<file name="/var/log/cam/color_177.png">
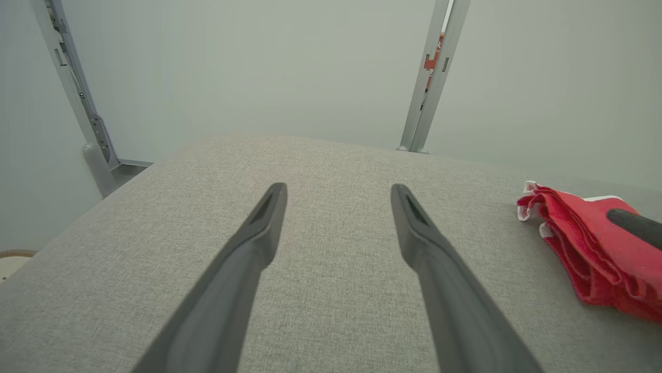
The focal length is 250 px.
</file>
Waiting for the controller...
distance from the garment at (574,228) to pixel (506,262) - 7 cm
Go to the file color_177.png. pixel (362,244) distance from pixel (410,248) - 17 cm
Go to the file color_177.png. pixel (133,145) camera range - 84 cm
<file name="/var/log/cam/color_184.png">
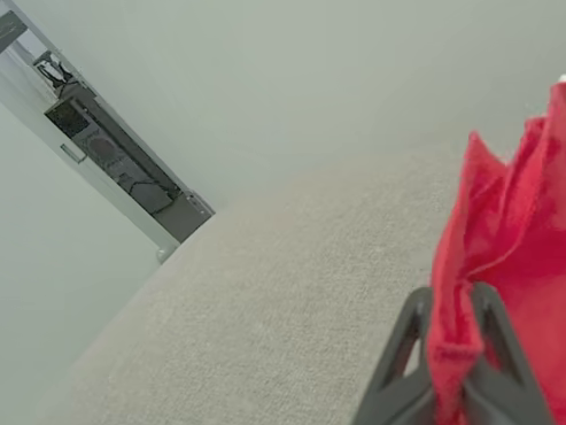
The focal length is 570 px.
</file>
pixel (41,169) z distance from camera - 96 cm
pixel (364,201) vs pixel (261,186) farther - pixel (261,186)
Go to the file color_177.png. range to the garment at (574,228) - 23 cm
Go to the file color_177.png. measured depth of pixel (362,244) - 25 cm
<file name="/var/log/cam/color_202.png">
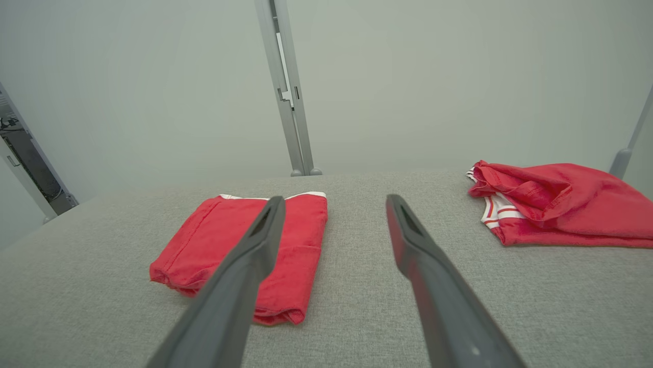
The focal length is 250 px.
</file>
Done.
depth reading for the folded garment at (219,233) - 28 cm
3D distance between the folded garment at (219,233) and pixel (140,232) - 20 cm
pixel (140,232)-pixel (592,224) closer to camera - pixel (592,224)
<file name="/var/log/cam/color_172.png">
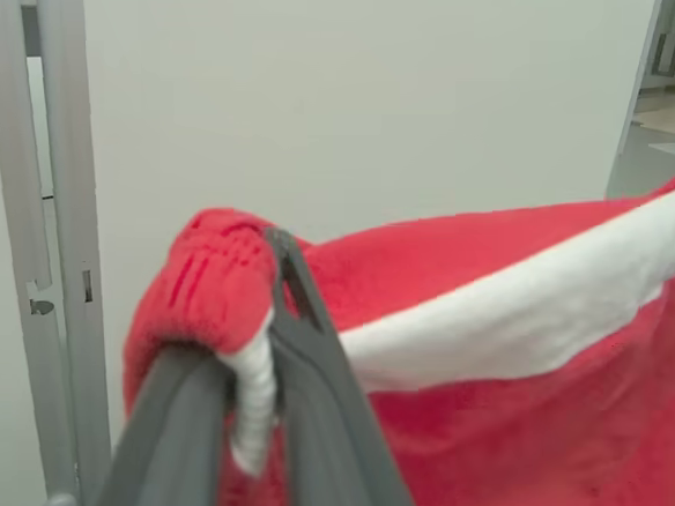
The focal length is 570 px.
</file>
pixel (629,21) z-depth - 93 cm
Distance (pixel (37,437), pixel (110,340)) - 12 cm
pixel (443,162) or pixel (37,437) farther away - pixel (443,162)
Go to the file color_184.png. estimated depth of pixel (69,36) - 113 cm
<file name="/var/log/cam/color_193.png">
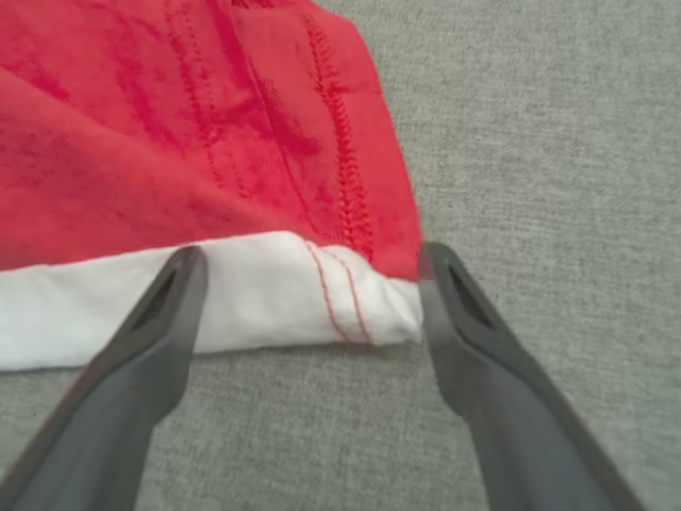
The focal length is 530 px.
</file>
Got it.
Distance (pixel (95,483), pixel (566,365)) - 9 cm
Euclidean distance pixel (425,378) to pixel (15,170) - 10 cm
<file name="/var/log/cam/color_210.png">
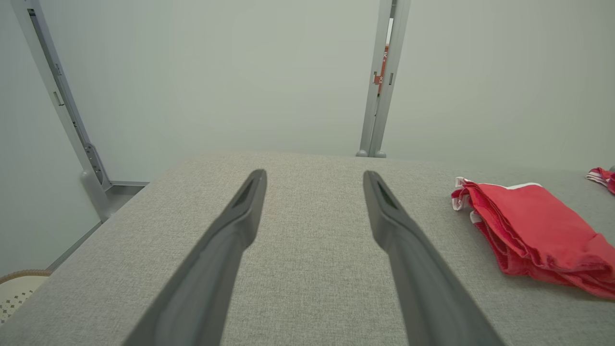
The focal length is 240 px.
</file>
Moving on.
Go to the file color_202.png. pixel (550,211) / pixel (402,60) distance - 53 cm
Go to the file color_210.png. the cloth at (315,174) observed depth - 42 cm
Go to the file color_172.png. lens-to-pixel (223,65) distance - 52 cm
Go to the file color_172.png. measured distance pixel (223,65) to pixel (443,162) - 36 cm
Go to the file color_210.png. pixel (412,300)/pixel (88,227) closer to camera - pixel (412,300)
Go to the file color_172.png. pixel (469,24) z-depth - 71 cm
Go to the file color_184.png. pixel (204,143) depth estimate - 113 cm
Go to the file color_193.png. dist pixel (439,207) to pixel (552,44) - 7 cm
